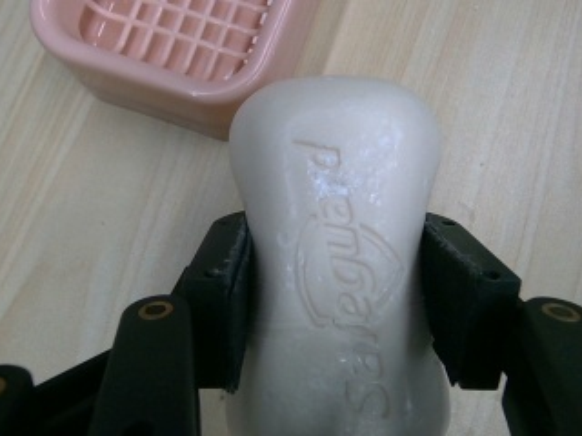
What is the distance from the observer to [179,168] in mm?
156

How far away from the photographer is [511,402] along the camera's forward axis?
6.6 cm

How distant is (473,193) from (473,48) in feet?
0.20

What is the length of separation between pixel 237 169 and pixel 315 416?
0.05m

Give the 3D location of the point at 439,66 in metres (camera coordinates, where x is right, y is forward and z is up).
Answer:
(0.060, 0.157, 0.061)

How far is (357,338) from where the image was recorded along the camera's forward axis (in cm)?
7.1

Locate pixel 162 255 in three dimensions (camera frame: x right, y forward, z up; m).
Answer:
(-0.049, 0.152, -0.014)

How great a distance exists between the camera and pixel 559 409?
0.166 feet

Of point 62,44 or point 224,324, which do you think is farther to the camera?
point 62,44

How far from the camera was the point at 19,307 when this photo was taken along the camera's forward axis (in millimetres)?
151

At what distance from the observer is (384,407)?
0.07 meters

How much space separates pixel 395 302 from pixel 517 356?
2.2cm

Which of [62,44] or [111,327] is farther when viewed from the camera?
[111,327]

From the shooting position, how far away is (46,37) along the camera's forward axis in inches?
5.10

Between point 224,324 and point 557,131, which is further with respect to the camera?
point 557,131

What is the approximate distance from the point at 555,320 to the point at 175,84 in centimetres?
11.7

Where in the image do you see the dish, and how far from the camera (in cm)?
[177,55], 14.7 cm

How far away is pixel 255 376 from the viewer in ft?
0.24
